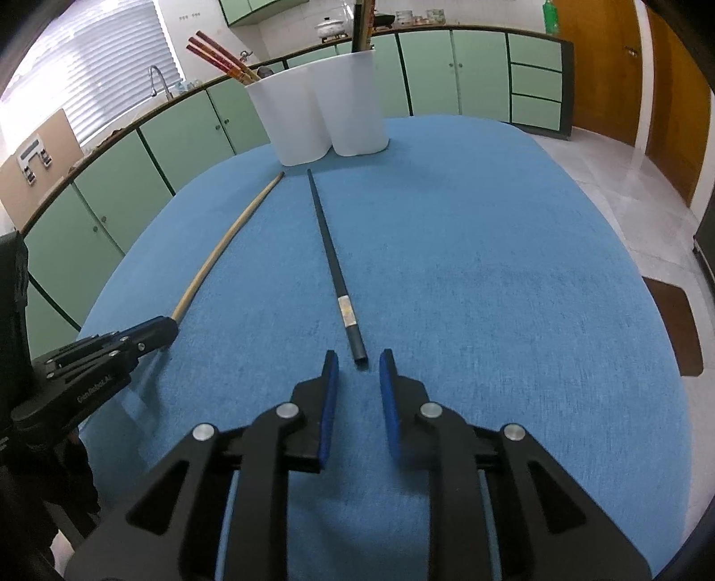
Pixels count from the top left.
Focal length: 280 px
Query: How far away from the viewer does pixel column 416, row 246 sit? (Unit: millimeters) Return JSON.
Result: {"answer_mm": 174}
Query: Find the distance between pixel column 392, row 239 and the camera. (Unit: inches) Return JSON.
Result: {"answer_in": 7.2}
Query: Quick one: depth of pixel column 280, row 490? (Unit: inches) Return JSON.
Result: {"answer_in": 1.8}
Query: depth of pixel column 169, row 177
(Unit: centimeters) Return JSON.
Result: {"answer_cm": 110.3}
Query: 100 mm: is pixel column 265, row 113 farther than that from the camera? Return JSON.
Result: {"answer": true}
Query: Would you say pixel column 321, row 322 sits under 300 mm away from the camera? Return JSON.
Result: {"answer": true}
